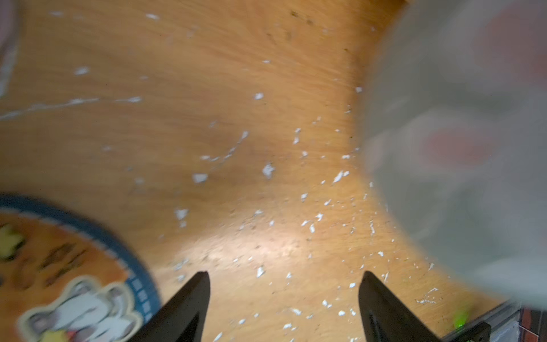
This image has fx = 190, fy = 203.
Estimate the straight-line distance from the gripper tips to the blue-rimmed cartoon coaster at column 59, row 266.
119 millimeters

